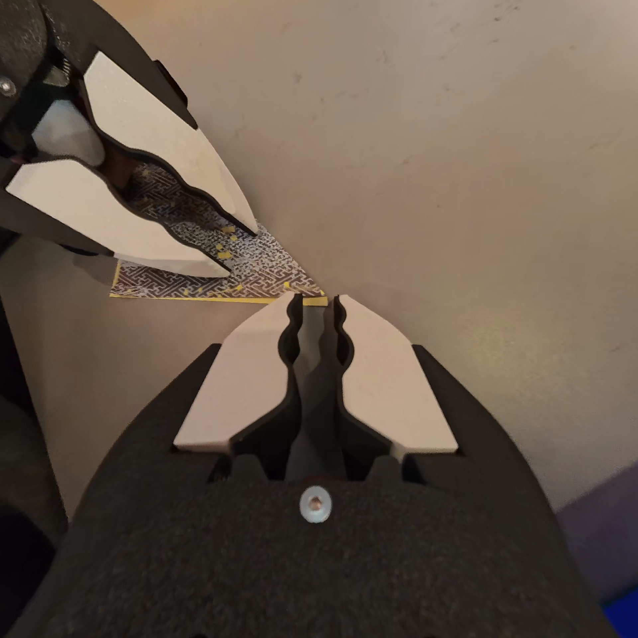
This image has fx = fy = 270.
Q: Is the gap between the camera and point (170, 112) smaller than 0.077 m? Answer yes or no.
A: No.
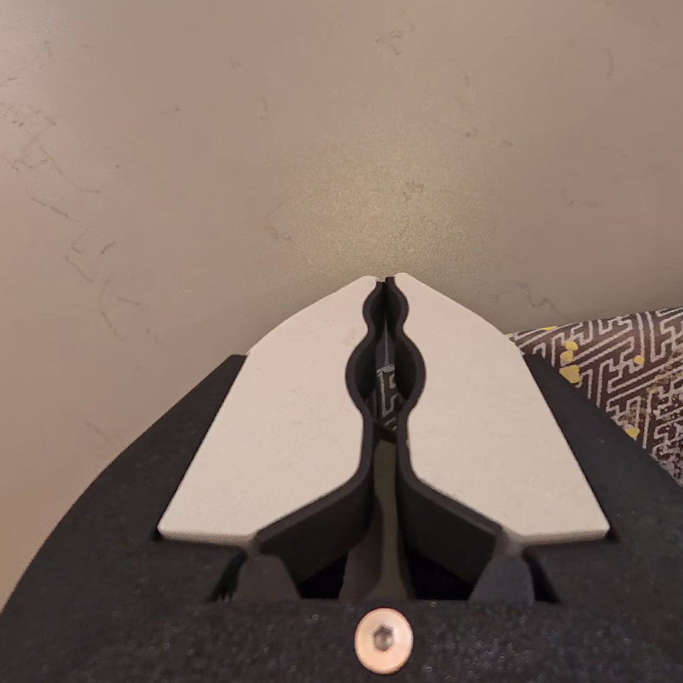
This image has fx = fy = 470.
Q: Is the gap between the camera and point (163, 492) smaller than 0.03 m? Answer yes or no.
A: No.
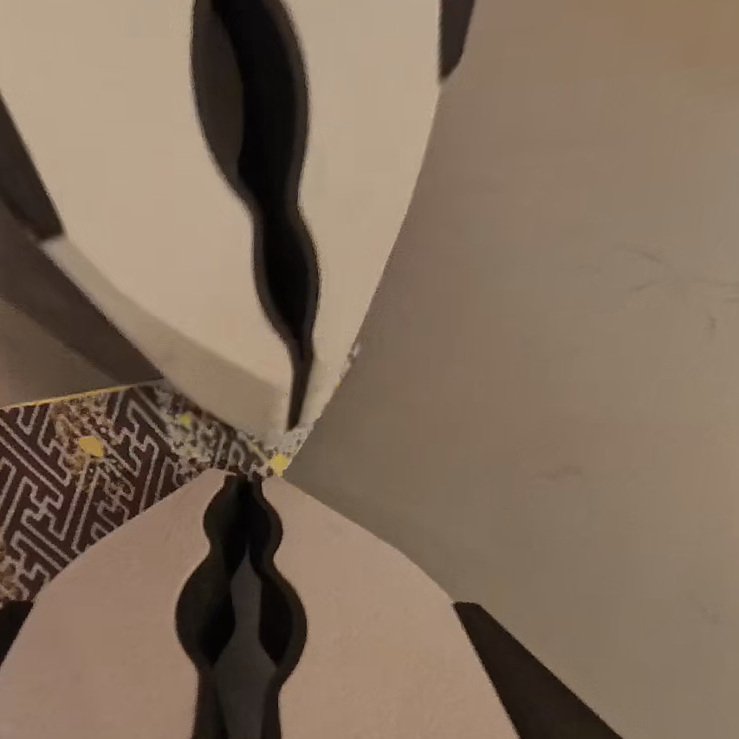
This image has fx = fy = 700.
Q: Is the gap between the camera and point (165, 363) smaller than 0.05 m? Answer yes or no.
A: No.
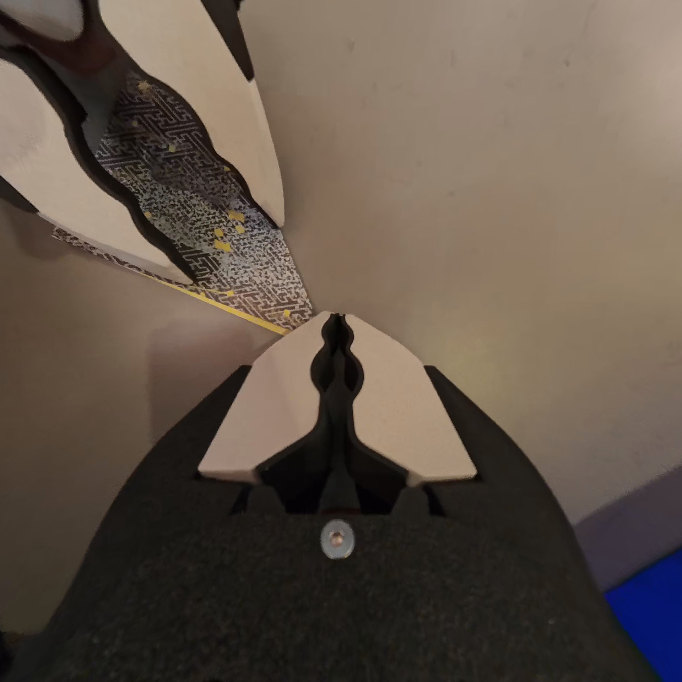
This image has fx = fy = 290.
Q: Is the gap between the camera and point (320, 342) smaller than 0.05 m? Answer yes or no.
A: No.
